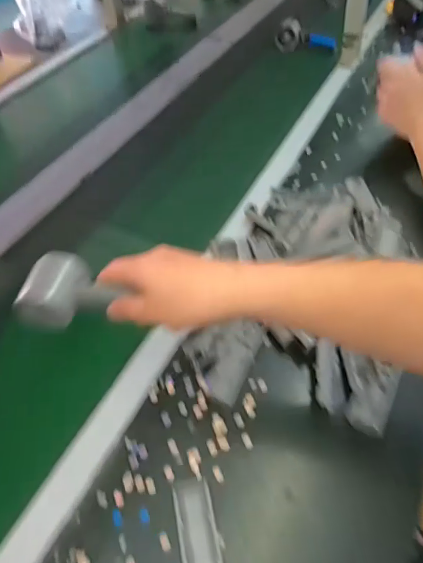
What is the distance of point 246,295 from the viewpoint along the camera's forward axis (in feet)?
1.09

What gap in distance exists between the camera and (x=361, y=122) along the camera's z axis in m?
0.83

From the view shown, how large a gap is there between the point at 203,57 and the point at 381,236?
31.81 inches

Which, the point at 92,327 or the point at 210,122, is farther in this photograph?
the point at 210,122

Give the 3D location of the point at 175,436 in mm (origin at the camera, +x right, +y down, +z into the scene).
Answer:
(-39, 168, 437)

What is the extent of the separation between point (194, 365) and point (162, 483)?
0.13 m

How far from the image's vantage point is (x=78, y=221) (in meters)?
0.72

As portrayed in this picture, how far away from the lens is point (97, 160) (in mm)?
858

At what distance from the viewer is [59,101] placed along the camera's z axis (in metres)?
1.24

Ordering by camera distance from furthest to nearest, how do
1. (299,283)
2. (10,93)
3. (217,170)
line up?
1. (10,93)
2. (217,170)
3. (299,283)

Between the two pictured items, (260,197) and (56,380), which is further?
(260,197)

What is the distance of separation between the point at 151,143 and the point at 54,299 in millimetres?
544

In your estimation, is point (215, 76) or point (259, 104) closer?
point (259, 104)

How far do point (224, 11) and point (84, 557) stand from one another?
171.0 centimetres

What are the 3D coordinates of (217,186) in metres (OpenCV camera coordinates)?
(0.013, -0.187, 0.798)

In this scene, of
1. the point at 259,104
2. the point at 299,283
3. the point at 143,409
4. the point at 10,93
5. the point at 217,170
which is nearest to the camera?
the point at 299,283

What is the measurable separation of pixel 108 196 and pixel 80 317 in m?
0.33

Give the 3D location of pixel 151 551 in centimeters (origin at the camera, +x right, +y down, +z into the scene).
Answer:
(-5.5, 24.9, 37.2)

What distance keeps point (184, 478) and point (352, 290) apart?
0.25m

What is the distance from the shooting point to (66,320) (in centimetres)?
39.7

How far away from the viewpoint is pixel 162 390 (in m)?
0.47

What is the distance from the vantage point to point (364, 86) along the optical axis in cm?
93.0

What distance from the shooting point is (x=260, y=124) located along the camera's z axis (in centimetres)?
85.8
